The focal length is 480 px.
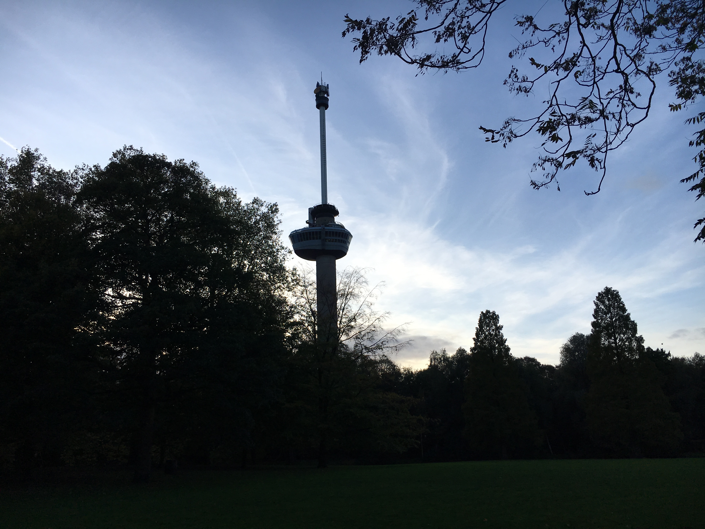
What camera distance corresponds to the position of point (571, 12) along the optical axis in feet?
23.8

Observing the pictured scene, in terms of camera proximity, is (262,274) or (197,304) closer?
(197,304)

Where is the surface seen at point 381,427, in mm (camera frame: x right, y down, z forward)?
(1694, 9557, 28094)

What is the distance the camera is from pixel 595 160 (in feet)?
23.9

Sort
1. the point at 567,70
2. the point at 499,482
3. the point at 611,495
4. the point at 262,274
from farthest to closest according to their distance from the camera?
the point at 262,274 > the point at 499,482 > the point at 611,495 > the point at 567,70

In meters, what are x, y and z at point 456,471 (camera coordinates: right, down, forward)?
(4.85, 9.63, 22.38)

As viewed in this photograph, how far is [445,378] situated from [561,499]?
159 ft

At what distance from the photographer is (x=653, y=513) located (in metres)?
9.81

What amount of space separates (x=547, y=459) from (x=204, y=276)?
29.6 m

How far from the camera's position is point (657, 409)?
3666 centimetres

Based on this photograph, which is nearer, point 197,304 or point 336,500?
point 336,500

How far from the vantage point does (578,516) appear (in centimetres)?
988

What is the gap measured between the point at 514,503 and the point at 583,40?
33.4ft

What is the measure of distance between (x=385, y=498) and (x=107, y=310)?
13.3m

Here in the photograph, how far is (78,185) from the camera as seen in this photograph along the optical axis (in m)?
22.4

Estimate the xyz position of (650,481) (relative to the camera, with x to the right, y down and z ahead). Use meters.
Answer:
(9.36, 6.82, 15.08)

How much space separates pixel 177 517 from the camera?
11.3m

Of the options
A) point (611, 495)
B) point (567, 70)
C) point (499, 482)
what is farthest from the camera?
point (499, 482)

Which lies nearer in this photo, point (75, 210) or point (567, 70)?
point (567, 70)

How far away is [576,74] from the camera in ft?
24.2

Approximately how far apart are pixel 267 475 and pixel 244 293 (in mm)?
9386

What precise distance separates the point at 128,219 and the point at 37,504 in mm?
11376

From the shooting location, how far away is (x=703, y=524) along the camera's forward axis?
8.67 meters
